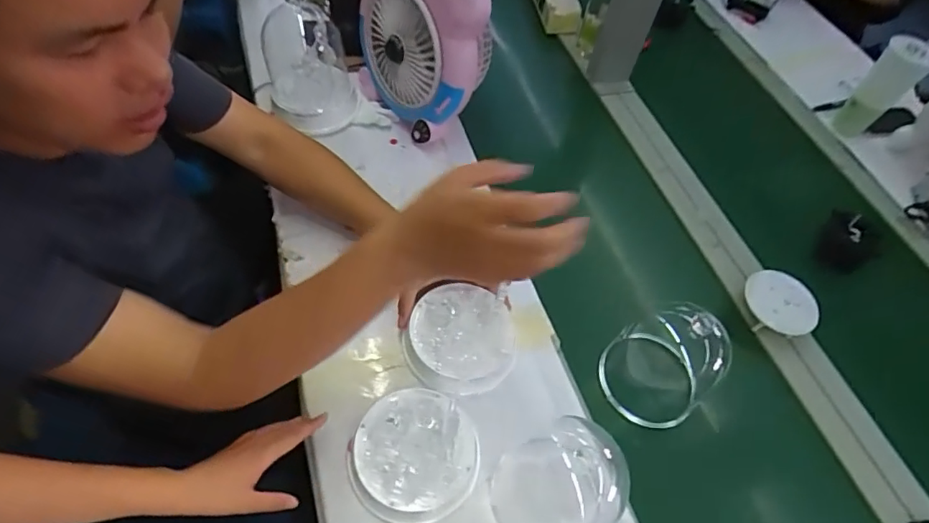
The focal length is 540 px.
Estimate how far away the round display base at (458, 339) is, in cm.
70.2
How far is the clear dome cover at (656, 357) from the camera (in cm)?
66.2
